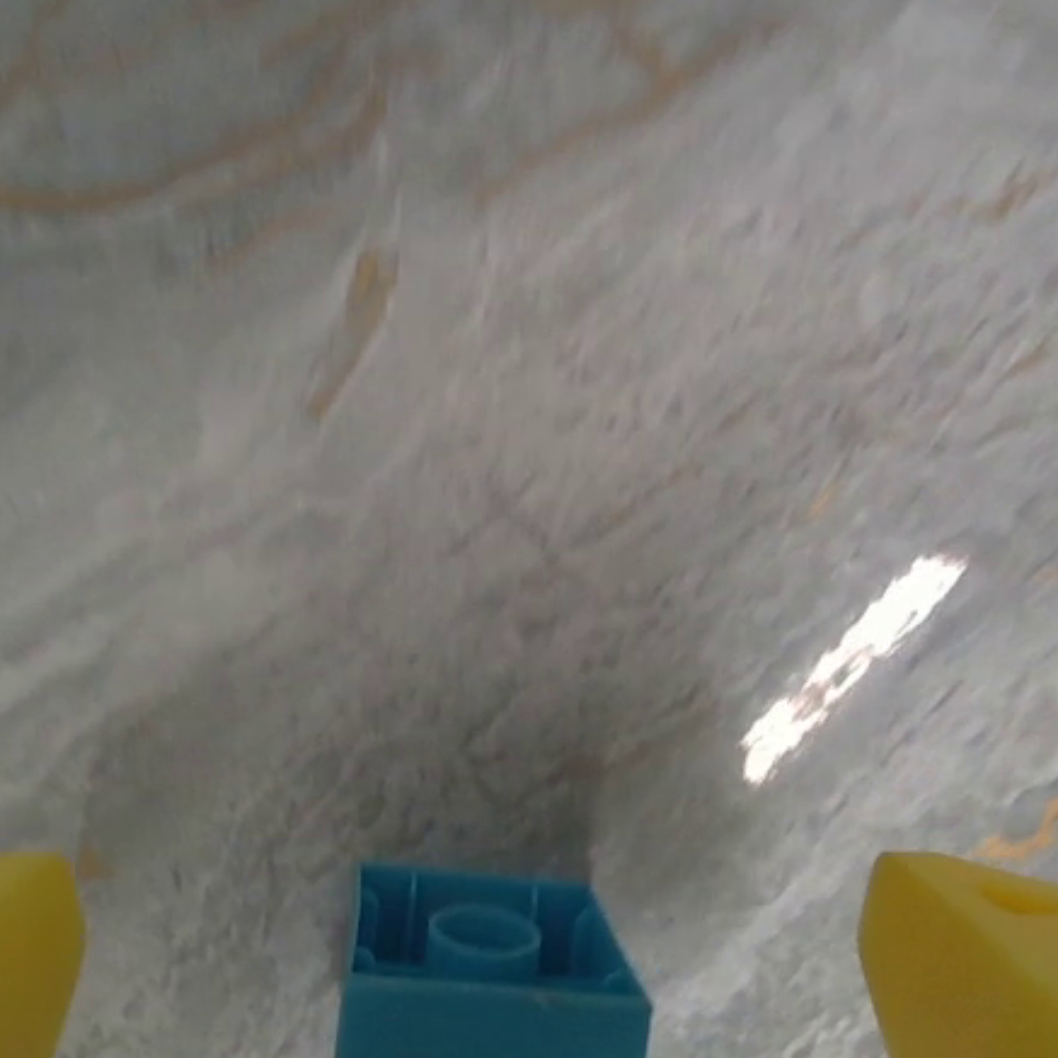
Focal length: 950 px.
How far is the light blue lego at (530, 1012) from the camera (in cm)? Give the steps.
Physical size ≈ 3.2 cm
Endpoints: (342, 994), (651, 1024)
Apparent size = √((651 - 342)² + (1024 - 994)²) = 310 px
Distance = focal length · physical size / apparent size = 950 · 3.2 / 310 = 9.8 cm
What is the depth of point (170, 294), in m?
0.121
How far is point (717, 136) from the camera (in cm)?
12.5
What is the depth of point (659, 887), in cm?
12.8
